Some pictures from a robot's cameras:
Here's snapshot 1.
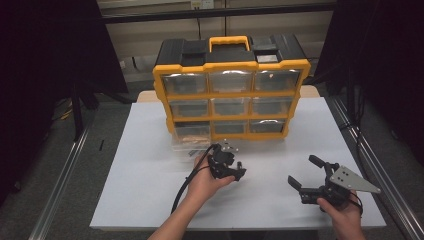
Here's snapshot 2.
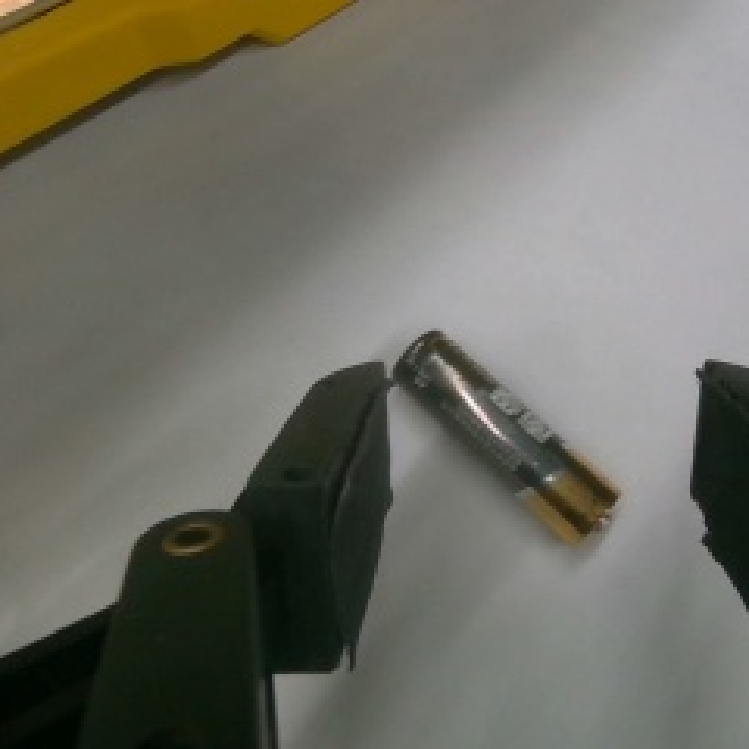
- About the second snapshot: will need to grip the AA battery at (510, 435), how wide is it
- 13 millimetres
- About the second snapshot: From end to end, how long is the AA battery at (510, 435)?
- 52 millimetres
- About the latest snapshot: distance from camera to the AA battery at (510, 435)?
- 130 millimetres
